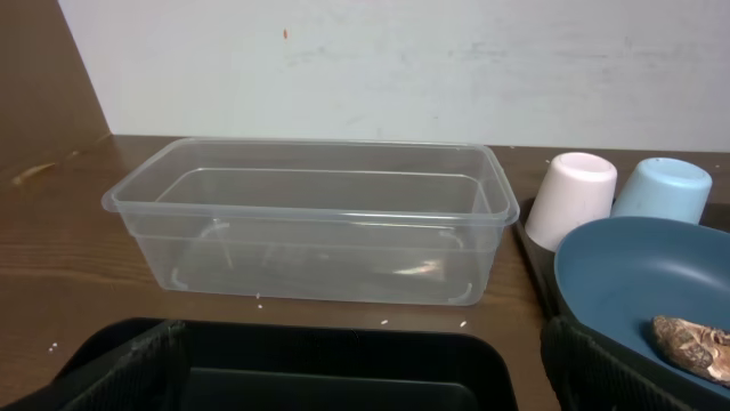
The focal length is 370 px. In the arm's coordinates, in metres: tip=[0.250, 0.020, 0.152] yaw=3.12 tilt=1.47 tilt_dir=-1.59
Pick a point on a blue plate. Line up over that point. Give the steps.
Blue plate: pixel (642, 266)
Spot straight below the gripper: below the image
Offset right in the image ≈ 0.246 m
Offset up in the image ≈ 0.186 m
Image right, in the arm's axes = (cos(yaw), sin(yaw)) = (cos(3.12), sin(3.12)) = (-1.000, 0.022)
Image up, in the arm's axes = (-sin(yaw), cos(yaw)) = (-0.022, -1.000)
Move = offset right × image right + offset up × image up = 0.246 × (-1.000, 0.022) + 0.186 × (-0.022, -1.000) = (-0.250, -0.181) m
Target = tip + move = (0.250, 0.020) + (-0.250, -0.181) = (0.000, -0.161) m
Length of the move = √((-0.250)² + (-0.181)²) = 0.309 m
Lined up to begin with (within 0.02 m)? 0.309 ≥ 0.02, so no
